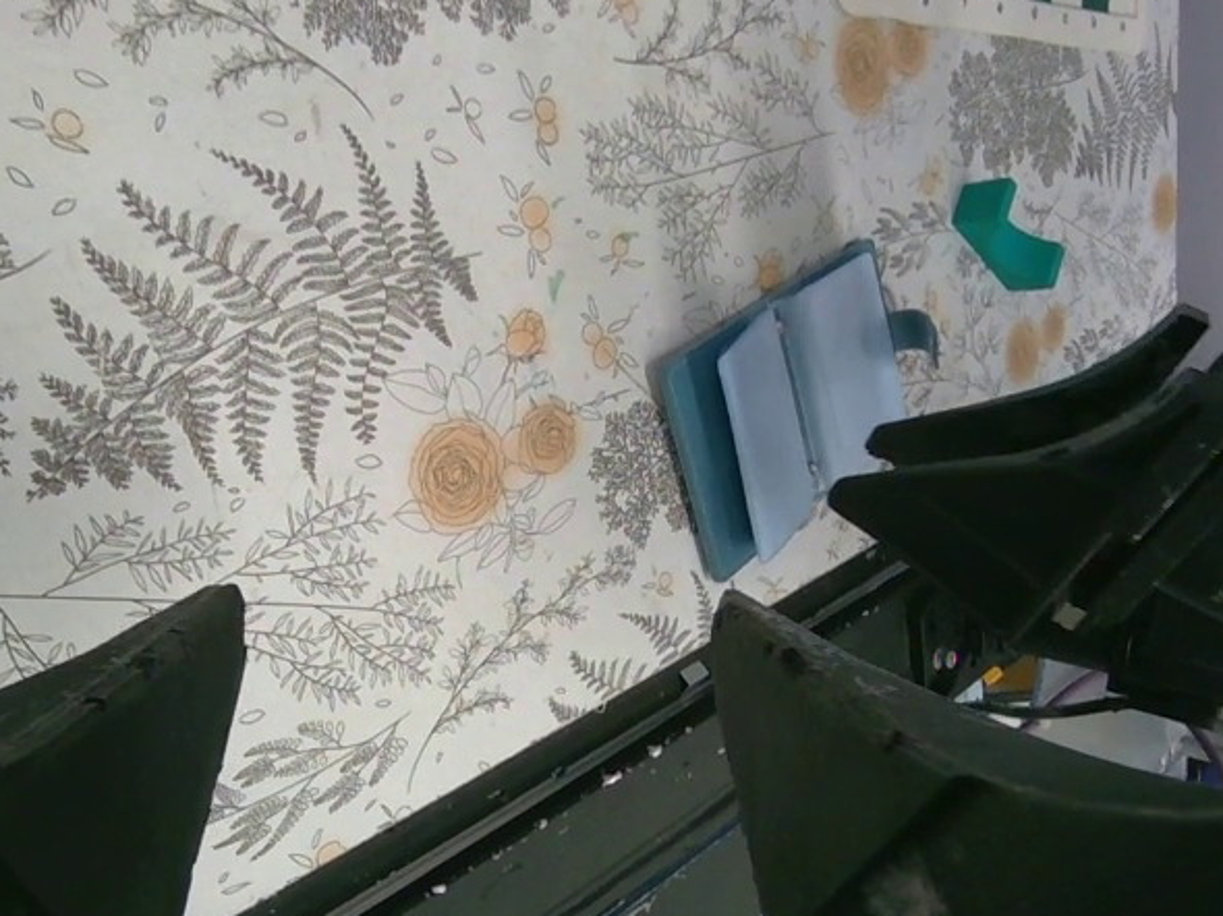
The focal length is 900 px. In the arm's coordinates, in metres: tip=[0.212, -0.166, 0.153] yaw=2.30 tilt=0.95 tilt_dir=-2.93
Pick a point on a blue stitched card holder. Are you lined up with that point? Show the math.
Blue stitched card holder: pixel (780, 388)
Going straight down, the gripper lands at: (203, 517)
Error right in the image: about 0.247 m
Error up in the image: about 0.042 m
Image right, in the arm's axes = (cos(yaw), sin(yaw)) = (cos(2.30), sin(2.30)) = (-0.666, 0.746)
Image up, in the arm's axes = (-sin(yaw), cos(yaw)) = (-0.746, -0.666)
Move = error right * image right + error up * image up = 0.247 * (-0.666, 0.746) + 0.042 * (-0.746, -0.666) = (-0.196, 0.156) m
Goal = tip + move = (0.212, -0.166) + (-0.196, 0.156) = (0.016, -0.010) m
Distance to move = sqrt((-0.196)^2 + 0.156^2) = 0.251 m
Lined up (within 0.02 m)? 0.251 >= 0.02, so no
